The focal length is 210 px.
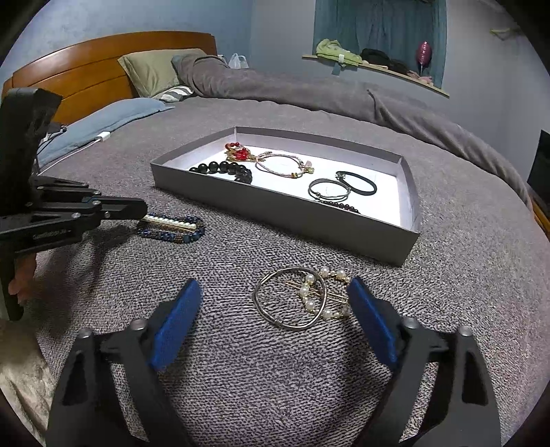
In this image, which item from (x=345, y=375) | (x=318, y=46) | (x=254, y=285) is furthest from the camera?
(x=318, y=46)

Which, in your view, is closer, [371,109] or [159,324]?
[159,324]

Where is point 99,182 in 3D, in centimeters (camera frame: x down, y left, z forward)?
(-7.0, 28.1, 25.5)

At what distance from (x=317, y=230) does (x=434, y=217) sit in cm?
17.0

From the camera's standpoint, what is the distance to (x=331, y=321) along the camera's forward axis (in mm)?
113

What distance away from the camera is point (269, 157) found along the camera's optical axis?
31.7 cm

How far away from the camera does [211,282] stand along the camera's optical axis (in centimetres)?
13.3

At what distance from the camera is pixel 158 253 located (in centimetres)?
15.0

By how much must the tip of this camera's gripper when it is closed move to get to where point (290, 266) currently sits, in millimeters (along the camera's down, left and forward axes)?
(-7, -12, 18)

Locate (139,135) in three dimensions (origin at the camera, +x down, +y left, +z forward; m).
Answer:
(-0.243, 0.359, 0.454)

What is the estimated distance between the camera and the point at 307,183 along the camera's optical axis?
24.9cm

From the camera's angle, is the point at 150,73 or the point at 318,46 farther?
the point at 318,46

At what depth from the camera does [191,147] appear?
0.286 m

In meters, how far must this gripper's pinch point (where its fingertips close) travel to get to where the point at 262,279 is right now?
0.011

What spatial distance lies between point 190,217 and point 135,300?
0.094 m

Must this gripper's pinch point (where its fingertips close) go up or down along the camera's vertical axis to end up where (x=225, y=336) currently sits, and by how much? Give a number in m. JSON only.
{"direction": "down", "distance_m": 0.026}

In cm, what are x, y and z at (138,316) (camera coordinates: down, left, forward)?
(5.8, 8.6, 10.8)

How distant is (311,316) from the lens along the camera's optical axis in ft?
0.383

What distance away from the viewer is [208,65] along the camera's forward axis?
93.2 centimetres

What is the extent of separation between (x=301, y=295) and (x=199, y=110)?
75.6 cm

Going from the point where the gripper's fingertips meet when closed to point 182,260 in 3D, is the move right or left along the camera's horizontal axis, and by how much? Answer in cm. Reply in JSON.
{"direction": "left", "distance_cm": 6.7}

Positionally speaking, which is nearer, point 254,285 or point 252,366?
point 252,366

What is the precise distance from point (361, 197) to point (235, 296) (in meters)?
0.176

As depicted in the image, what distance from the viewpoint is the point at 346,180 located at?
257mm

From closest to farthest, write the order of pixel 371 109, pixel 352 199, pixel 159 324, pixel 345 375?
pixel 159 324 < pixel 345 375 < pixel 352 199 < pixel 371 109

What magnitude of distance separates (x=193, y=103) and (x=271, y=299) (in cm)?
97.0

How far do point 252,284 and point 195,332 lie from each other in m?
0.049
